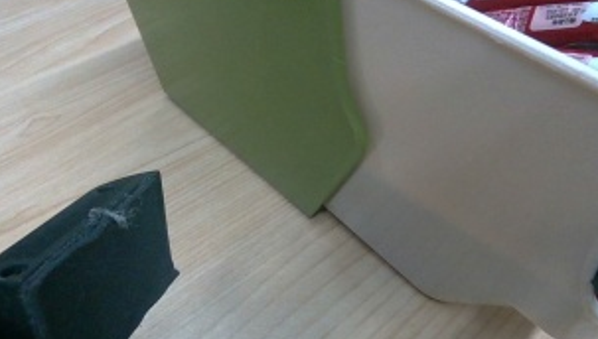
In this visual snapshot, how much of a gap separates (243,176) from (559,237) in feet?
0.484

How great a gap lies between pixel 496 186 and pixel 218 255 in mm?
124

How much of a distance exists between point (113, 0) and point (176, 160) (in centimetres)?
17.7

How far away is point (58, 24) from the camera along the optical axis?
308 mm

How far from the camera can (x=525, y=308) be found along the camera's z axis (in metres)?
0.099

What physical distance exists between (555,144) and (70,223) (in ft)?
0.264

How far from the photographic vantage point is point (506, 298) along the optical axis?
0.106 m

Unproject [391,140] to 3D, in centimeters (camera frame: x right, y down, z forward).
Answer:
(2.3, -0.7, 10.3)

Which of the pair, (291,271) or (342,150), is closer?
(342,150)

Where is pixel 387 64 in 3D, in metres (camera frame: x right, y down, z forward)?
(0.019, -0.022, 0.088)

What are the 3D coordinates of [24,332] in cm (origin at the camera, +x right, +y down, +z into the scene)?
(-3.6, 2.1, 5.9)

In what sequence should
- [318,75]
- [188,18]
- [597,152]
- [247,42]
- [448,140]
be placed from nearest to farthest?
1. [597,152]
2. [448,140]
3. [318,75]
4. [247,42]
5. [188,18]

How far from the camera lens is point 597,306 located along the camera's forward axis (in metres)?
0.082

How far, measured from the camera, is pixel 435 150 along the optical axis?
0.093m

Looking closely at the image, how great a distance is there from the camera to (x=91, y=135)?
0.233m

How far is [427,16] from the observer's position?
7.4 centimetres

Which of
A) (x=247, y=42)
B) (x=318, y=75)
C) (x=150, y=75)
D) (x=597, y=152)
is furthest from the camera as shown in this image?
(x=150, y=75)

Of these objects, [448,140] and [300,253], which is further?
[300,253]

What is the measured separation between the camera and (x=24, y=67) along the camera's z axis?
0.277 m

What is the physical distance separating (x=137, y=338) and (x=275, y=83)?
105mm

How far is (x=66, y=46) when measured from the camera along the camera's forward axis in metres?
0.290

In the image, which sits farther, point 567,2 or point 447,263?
point 567,2

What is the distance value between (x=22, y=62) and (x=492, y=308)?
0.981ft
